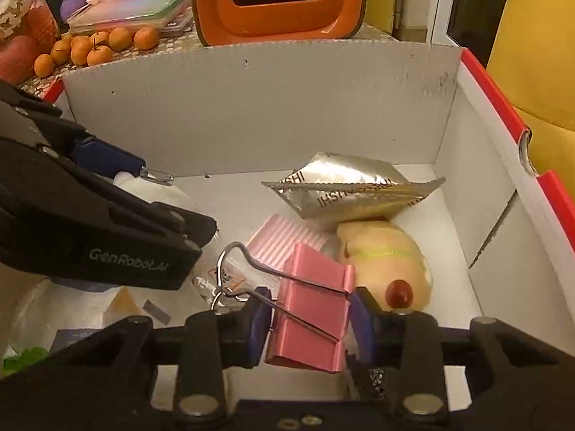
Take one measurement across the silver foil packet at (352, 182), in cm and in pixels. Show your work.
Real size ≈ 3.9 cm
Opposite edges: (348, 221), (356, 156)
Apparent size = √((356 - 348)² + (221 - 156)²) = 65 px
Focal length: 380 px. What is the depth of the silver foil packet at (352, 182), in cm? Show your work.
Distance = focal length × real size / apparent size = 380 × 3.9 / 65 = 22.8 cm
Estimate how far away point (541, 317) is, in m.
0.151
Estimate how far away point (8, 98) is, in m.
0.130
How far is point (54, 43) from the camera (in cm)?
44.1
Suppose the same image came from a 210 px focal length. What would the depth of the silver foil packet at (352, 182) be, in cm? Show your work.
Distance = focal length × real size / apparent size = 210 × 3.9 / 65 = 12.6 cm
